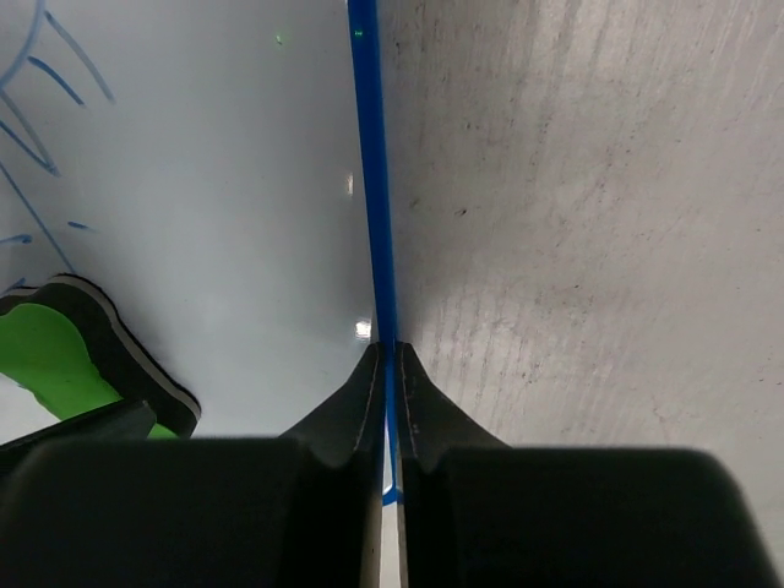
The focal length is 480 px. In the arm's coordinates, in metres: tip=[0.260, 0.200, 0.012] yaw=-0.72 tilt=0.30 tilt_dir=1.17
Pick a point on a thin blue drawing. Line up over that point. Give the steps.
Thin blue drawing: at (37, 61)
Spot straight below the gripper: (390, 346)
Gap right in the image: about -0.082 m
Gap up in the image: about 0.083 m
Image right, in the arm's axes = (cos(yaw), sin(yaw)) = (cos(-0.72), sin(-0.72)) = (0.752, -0.659)
Image up, in the arm's axes = (-sin(yaw), cos(yaw)) = (0.659, 0.752)
Move = gap right * image right + gap up * image up = -0.082 * (0.752, -0.659) + 0.083 * (0.659, 0.752) = (-0.007, 0.116) m
New position = tip + move = (0.260, 0.200) + (-0.007, 0.116) = (0.253, 0.316) m
Length of the move = sqrt((-0.007)^2 + 0.116^2) = 0.116 m
Already lined up (within 0.02 m)? 0.116 >= 0.02, so no
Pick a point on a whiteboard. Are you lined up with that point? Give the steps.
Whiteboard: at (180, 170)
Spot straight below the gripper: (390, 346)
Gap right in the image: about -0.054 m
Gap up in the image: about 0.057 m
Image right, in the arm's axes = (cos(yaw), sin(yaw)) = (cos(-0.72), sin(-0.72)) = (0.752, -0.659)
Image up, in the arm's axes = (-sin(yaw), cos(yaw)) = (0.659, 0.752)
Move = gap right * image right + gap up * image up = -0.054 * (0.752, -0.659) + 0.057 * (0.659, 0.752) = (-0.003, 0.078) m
New position = tip + move = (0.260, 0.200) + (-0.003, 0.078) = (0.257, 0.278) m
Length of the move = sqrt((-0.003)^2 + 0.078^2) = 0.078 m
Lined up (within 0.02 m)? 0.078 >= 0.02, so no
